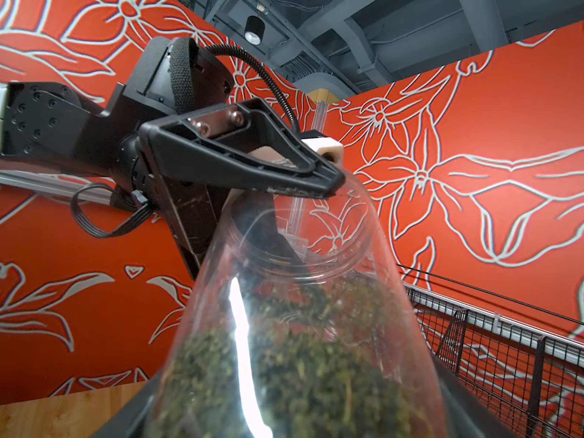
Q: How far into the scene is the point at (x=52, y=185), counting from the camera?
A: 56.1 cm
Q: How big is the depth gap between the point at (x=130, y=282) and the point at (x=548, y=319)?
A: 28.3 cm
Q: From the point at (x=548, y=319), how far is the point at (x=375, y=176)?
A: 46.7 cm
